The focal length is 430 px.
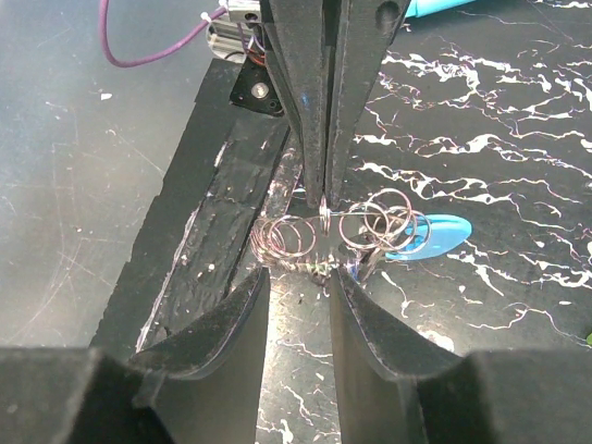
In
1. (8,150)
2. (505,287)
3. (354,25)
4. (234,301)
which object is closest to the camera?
(234,301)

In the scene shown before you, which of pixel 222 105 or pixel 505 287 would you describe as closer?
pixel 505 287

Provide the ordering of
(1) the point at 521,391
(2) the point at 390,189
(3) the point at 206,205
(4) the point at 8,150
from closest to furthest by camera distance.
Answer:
(1) the point at 521,391
(2) the point at 390,189
(3) the point at 206,205
(4) the point at 8,150

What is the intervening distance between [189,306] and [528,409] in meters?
0.452

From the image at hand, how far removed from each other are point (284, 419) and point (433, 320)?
6.82 inches

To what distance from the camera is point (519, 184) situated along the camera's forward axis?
437 millimetres

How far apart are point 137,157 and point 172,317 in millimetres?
196

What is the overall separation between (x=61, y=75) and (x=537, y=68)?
1.929ft

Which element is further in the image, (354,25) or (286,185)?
(286,185)

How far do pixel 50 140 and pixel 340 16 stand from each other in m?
0.511

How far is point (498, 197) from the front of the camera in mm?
437

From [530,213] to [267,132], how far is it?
0.976 feet

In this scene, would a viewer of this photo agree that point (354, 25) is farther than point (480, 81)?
No

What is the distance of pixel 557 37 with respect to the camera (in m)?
0.475

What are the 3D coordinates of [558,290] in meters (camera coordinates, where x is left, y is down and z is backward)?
(-0.254, 0.066, -0.405)

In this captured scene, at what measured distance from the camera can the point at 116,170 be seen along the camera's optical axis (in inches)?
20.12

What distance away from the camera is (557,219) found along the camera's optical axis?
42.3 centimetres

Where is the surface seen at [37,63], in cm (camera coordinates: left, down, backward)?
(34.9, -21.4, -57.6)

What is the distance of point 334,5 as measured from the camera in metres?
0.151

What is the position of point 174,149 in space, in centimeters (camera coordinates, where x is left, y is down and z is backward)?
(14.3, -8.6, -50.7)

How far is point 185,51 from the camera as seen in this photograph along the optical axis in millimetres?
543

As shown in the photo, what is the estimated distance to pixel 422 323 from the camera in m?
0.415

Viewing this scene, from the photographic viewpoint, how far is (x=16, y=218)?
514mm
